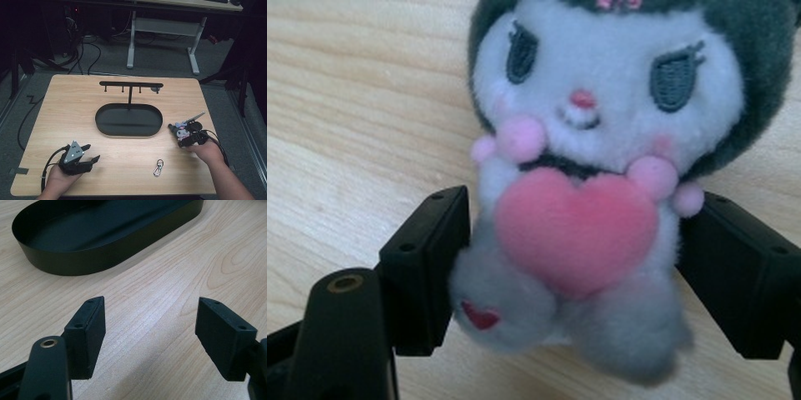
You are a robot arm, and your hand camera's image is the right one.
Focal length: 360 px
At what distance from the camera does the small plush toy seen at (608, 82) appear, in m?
Roughly 0.064 meters from the viewpoint.
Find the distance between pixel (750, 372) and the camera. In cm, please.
Roughly 11.5 centimeters.
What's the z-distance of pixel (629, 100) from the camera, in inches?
The depth is 2.5 inches.
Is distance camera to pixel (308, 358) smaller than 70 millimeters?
yes
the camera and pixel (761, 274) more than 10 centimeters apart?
no
